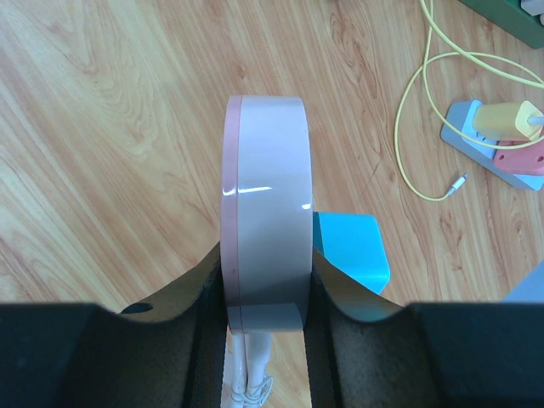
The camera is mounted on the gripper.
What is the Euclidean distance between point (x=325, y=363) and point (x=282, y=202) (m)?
0.045 m
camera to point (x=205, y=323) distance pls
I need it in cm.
8.3 cm
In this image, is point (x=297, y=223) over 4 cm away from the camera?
yep
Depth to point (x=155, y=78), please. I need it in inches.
8.8 in
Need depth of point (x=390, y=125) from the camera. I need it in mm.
320 mm
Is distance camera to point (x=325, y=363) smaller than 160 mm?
yep
